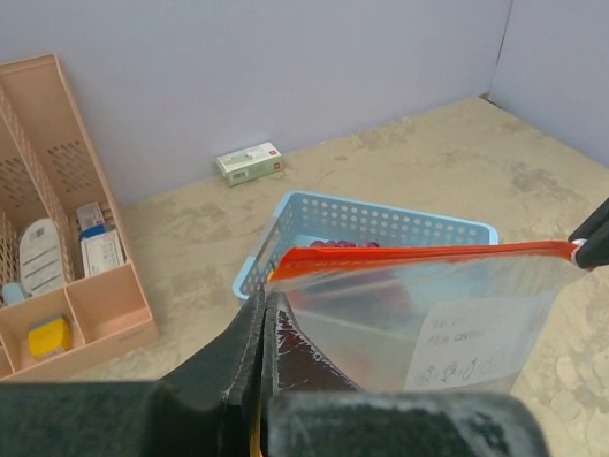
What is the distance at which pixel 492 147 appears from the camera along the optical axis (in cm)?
87.8

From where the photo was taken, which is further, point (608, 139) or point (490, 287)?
point (608, 139)

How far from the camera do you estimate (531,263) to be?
0.878 ft

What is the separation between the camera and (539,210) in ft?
2.43

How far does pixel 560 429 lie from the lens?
48.2 cm

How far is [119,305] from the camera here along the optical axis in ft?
1.93

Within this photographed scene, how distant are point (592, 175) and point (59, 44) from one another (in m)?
0.89

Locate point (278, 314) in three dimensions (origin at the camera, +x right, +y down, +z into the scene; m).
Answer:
(-0.007, 0.023, 0.117)

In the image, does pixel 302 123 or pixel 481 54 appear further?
pixel 481 54

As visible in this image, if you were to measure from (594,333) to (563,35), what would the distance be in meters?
0.59

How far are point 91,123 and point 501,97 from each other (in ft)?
2.87

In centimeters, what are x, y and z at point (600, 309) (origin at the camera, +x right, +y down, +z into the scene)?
(38.9, 10.6, 59.4)

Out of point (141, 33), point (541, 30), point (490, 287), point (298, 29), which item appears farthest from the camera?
point (541, 30)

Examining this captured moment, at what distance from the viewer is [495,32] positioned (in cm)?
96.1

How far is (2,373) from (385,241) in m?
0.52

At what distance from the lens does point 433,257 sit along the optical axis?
0.22 meters

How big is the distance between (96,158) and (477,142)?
0.70 meters

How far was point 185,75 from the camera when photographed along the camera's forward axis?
717 millimetres

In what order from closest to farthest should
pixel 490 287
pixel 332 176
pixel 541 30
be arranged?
pixel 490 287, pixel 332 176, pixel 541 30

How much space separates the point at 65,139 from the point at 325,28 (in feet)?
1.54

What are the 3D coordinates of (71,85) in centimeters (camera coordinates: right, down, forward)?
(-34.7, -21.3, 65.1)

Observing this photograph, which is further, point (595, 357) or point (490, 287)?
point (595, 357)

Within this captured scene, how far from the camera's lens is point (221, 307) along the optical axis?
24.18 inches
